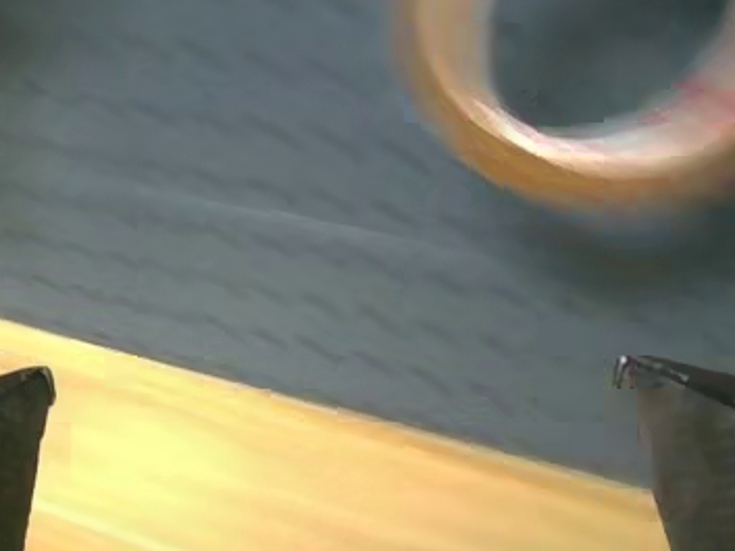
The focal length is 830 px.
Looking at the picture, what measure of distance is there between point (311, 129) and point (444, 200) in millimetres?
53

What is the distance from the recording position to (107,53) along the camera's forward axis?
302 mm

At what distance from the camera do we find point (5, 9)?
305 millimetres

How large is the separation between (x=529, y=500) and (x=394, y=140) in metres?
0.151

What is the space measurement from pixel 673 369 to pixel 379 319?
0.229 m

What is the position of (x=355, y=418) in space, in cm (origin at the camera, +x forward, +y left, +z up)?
(35.6, 0.6, -6.3)

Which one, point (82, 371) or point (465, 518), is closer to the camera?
point (465, 518)

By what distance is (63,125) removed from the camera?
32.7 cm

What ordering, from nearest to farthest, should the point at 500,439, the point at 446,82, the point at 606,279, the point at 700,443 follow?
1. the point at 700,443
2. the point at 446,82
3. the point at 606,279
4. the point at 500,439

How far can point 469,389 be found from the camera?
33.0 cm

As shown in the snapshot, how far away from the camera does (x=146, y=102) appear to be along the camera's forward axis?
1.012 feet

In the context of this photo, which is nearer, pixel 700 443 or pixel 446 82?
pixel 700 443

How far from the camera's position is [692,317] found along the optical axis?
282 mm

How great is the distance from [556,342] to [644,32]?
0.370 ft

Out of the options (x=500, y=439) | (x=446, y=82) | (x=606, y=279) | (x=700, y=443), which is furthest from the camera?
(x=500, y=439)

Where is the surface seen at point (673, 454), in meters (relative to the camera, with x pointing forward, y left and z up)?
(0.097, -0.034, -0.020)

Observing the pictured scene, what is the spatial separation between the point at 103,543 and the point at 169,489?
0.034 m

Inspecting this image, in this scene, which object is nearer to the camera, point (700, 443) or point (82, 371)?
point (700, 443)

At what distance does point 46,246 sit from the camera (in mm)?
368

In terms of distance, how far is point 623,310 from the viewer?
0.290 metres

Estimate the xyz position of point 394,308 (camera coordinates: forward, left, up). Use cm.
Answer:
(32.1, -1.0, -1.3)

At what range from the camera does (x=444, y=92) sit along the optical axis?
224mm

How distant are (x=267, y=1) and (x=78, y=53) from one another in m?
0.084
